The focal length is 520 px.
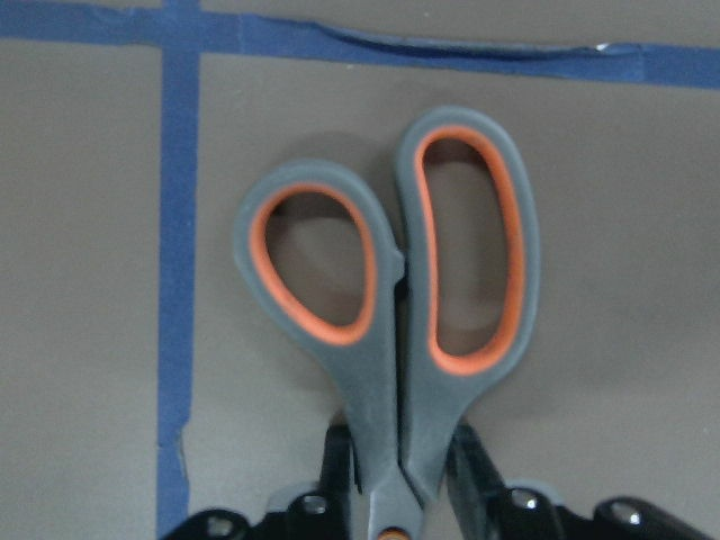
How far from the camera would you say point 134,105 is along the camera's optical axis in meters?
0.140

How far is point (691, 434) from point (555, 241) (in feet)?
0.232

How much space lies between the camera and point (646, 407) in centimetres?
15.0

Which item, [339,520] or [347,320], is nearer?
[339,520]

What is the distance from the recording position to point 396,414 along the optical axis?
143 millimetres

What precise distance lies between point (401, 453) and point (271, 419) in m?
0.039

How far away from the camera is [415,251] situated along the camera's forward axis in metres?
0.135

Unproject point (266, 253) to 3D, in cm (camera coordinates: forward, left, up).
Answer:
(14.3, 2.6, 0.5)

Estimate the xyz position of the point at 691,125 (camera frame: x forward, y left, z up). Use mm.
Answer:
(137, -87, 38)

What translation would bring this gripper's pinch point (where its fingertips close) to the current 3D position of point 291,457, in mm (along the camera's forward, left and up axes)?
(-5, 33, 2)

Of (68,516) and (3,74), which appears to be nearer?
(3,74)

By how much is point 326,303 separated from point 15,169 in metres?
0.094

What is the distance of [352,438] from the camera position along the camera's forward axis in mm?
146

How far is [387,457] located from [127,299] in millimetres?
85

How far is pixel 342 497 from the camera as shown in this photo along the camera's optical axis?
12.0 centimetres

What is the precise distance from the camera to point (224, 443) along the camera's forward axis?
155mm

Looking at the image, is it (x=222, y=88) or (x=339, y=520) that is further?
(x=222, y=88)

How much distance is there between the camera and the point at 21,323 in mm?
151

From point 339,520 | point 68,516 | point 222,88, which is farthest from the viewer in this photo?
point 68,516

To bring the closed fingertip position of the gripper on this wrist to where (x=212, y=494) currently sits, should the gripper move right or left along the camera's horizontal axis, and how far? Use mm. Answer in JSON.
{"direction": "left", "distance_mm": 57}

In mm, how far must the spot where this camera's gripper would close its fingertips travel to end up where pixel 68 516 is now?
105

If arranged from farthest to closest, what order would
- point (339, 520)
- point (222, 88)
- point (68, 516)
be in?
point (68, 516) > point (222, 88) > point (339, 520)

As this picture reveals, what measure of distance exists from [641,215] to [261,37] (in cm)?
11.2

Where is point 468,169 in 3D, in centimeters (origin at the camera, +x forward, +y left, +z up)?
(13.7, -2.8, 2.7)

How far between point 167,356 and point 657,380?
0.141 meters

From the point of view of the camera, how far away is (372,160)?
0.140 m
